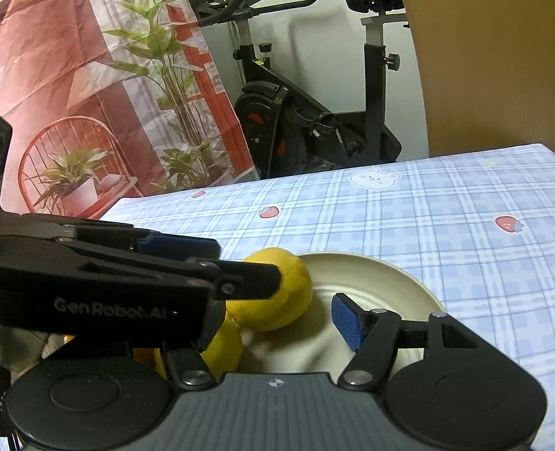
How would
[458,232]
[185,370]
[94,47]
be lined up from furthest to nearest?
[94,47], [458,232], [185,370]

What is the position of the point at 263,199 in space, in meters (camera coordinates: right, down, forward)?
(-0.019, -0.036, 0.374)

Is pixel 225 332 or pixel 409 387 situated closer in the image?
pixel 409 387

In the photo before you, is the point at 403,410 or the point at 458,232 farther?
the point at 458,232

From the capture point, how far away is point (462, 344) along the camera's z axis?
66 millimetres

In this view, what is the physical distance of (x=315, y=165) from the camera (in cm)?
123.7

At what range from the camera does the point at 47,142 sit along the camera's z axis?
2.165ft

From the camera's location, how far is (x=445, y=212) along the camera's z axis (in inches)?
9.43

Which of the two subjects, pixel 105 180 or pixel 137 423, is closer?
pixel 137 423

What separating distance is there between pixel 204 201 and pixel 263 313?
0.30m

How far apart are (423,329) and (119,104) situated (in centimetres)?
106.0

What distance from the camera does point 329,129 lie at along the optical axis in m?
0.76

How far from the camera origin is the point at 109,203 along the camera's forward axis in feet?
2.89

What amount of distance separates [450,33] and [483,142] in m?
0.19

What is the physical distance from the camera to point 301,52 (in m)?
1.14

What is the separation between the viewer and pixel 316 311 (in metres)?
0.20

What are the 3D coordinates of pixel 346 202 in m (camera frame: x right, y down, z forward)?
(0.078, -0.026, 0.306)

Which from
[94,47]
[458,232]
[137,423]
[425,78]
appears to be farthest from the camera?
[94,47]

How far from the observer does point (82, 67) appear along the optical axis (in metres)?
0.66

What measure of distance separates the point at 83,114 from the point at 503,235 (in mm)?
1097

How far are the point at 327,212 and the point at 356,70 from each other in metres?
1.02

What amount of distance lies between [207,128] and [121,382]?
1140 millimetres

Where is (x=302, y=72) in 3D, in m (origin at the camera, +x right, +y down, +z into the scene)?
(0.122, -0.759, 1.220)
